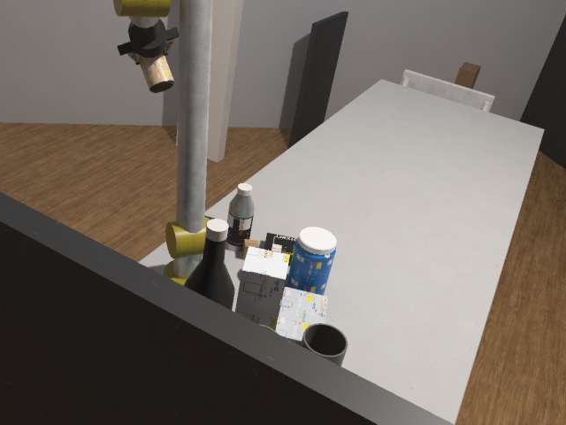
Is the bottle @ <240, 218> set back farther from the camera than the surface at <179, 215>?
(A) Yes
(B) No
A
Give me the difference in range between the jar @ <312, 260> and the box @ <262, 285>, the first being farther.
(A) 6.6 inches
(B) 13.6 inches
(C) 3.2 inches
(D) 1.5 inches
A
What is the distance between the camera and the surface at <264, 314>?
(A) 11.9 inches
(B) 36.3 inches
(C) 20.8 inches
B
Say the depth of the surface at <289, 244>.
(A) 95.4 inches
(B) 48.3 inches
B
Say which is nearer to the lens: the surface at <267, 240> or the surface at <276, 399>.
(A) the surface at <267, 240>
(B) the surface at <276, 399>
B
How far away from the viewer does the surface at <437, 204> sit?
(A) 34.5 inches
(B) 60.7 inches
B
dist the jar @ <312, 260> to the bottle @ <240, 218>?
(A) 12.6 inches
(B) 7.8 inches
B
